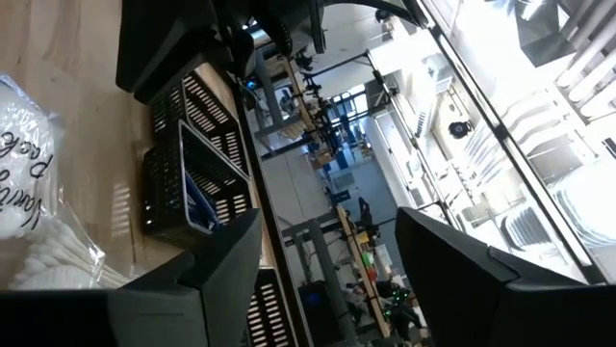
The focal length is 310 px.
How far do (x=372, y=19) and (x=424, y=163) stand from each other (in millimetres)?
1937

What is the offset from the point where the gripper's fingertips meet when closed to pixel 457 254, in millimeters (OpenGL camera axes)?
(24, 0, 38)

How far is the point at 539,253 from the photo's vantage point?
118.67 inches

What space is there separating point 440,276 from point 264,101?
149.58 inches

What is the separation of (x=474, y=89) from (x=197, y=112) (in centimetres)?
307.9

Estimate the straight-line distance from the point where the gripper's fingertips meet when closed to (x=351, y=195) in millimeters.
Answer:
3997

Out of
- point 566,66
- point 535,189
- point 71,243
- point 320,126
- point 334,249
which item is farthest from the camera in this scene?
point 320,126

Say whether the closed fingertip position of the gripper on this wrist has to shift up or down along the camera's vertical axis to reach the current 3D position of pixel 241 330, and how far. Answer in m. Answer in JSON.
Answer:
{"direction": "down", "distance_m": 0.023}

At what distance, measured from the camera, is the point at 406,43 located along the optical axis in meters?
3.945

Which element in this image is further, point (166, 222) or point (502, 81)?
point (502, 81)

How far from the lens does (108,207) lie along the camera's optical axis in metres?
0.245

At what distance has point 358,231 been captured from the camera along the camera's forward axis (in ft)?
10.848

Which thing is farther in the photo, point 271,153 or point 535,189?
point 271,153

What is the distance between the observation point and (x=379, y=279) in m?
3.365

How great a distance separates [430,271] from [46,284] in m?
0.186

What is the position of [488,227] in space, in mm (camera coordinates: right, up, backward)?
(2119, -648, -3629)

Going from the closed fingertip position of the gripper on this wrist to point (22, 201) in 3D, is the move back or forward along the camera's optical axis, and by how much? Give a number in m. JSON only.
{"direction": "forward", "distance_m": 0.049}

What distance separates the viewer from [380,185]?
4.056m

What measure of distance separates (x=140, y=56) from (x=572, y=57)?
9.959 feet

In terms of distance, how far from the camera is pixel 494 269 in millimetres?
63

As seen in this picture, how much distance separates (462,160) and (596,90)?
168.9 cm

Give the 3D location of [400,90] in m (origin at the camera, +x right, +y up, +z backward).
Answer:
(1.236, 1.076, -4.106)

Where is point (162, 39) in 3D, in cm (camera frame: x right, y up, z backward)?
(-9.0, 8.3, -19.5)

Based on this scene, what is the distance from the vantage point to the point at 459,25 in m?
2.977

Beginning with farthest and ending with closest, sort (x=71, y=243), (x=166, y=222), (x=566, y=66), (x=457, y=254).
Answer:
(x=566, y=66) > (x=166, y=222) > (x=71, y=243) > (x=457, y=254)

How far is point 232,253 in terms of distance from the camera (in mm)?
74

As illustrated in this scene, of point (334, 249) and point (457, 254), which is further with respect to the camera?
point (334, 249)
